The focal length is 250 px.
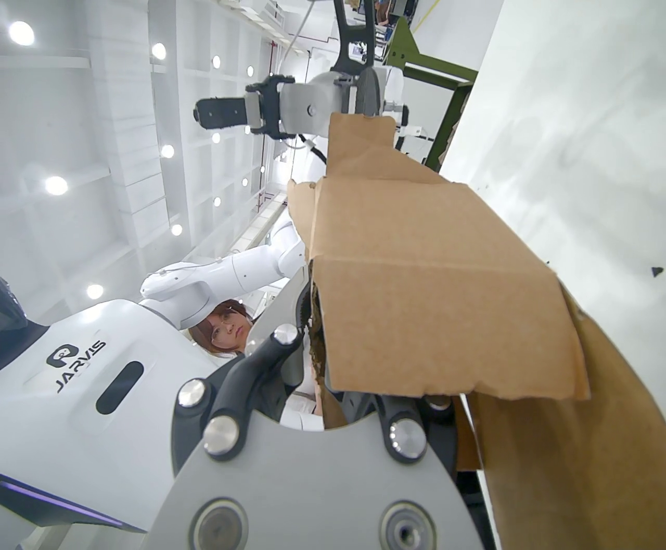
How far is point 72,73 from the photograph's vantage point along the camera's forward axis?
9.294 ft

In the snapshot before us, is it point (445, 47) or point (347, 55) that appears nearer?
point (347, 55)

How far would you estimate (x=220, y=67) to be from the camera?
15.132 feet

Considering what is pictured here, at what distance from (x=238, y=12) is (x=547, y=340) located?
21.895 ft

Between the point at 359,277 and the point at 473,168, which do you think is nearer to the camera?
the point at 359,277

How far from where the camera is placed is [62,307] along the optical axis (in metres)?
3.22

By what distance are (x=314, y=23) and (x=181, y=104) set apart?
3.39 m

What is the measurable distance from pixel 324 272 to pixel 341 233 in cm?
2.1

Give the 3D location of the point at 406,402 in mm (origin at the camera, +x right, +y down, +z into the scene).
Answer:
(20, 36, 61)

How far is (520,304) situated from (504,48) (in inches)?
20.84

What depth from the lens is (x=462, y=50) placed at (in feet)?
5.84

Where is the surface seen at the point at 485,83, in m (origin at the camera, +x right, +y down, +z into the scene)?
(0.281, -0.318, 0.418)

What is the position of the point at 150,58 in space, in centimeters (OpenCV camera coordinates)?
(-282.0, -320.9, 361.1)

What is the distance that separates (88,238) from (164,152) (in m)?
1.90

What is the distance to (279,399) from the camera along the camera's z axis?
0.08 meters

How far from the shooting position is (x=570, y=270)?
215 mm

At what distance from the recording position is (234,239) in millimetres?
6353

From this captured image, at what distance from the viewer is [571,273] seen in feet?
0.70

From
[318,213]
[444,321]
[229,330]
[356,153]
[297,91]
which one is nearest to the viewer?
[444,321]

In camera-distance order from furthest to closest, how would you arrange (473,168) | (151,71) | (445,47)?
(151,71) → (445,47) → (473,168)

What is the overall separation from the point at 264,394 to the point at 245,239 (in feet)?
21.82

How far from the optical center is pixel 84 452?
23.6 centimetres

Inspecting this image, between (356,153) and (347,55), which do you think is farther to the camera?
(347,55)
